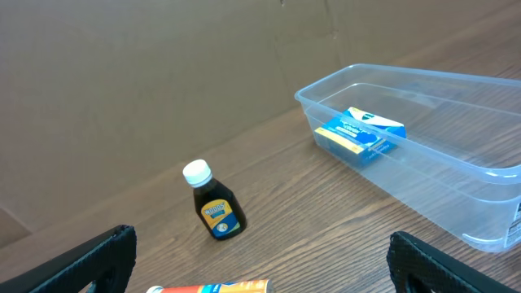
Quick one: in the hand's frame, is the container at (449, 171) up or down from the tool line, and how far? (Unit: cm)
down by 3.6
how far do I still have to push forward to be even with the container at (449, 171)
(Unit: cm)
10.7
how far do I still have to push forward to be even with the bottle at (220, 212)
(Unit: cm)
18.7
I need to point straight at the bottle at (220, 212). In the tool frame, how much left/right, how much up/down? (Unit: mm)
left by 51 and down by 143
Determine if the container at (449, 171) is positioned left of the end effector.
no
